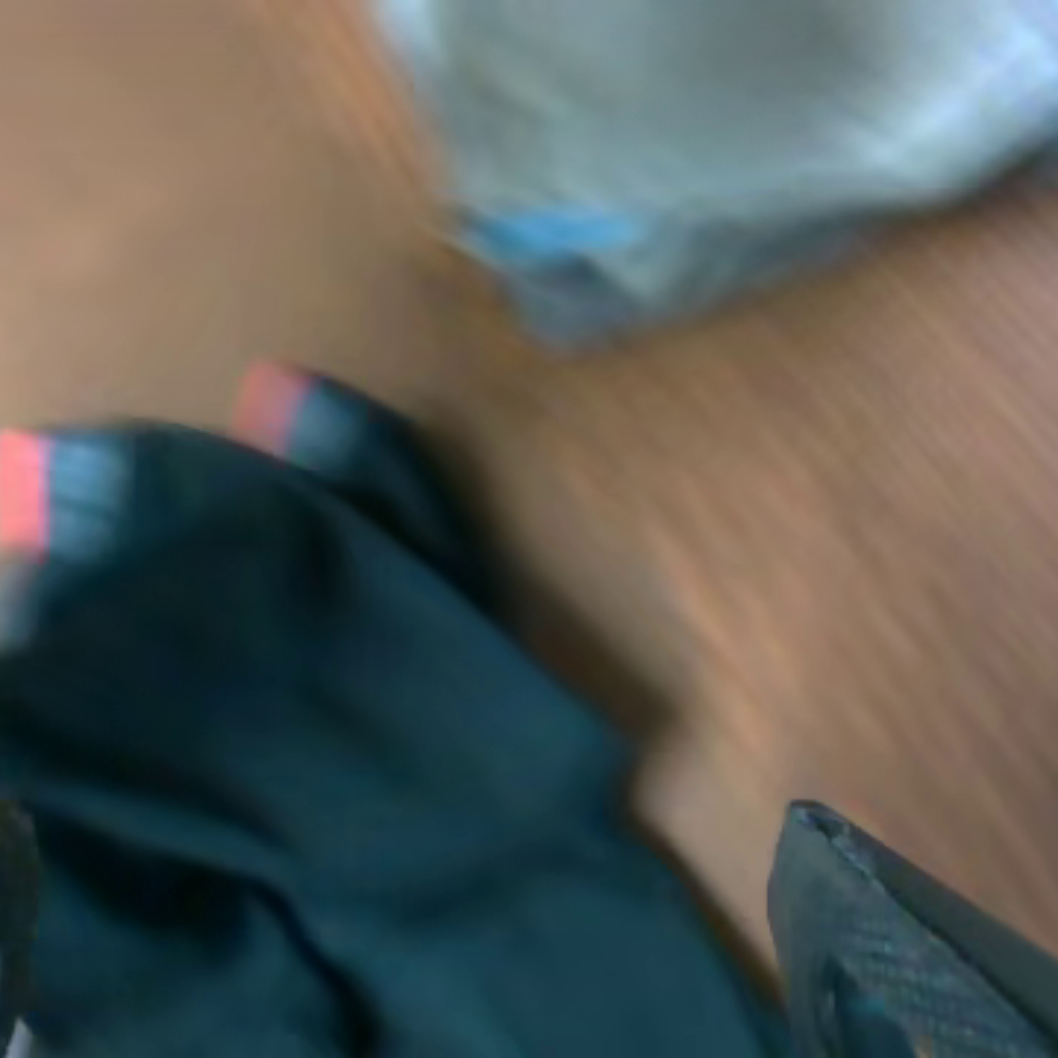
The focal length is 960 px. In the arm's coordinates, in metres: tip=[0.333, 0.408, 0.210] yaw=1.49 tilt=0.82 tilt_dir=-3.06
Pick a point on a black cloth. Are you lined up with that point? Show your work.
Black cloth: pixel (268, 768)
Where the gripper would land, going straight down: (520, 893)
Gap right in the image ≈ -0.065 m
Gap up in the image ≈ 0.031 m
Image right, in the arm's axes = (cos(yaw), sin(yaw)) = (cos(1.49), sin(1.49)) = (0.081, 0.997)
Image up, in the arm's axes = (-sin(yaw), cos(yaw)) = (-0.997, 0.081)
Move = gap right × image right + gap up × image up = -0.065 × (0.081, 0.997) + 0.031 × (-0.997, 0.081) = (-0.036, -0.062) m
Target = tip + move = (0.333, 0.408) + (-0.036, -0.062) = (0.297, 0.346) m
Length of the move = √((-0.036)² + (-0.062)²) = 0.072 m
Lined up (within 0.02 m)? 0.072 ≥ 0.02, so no
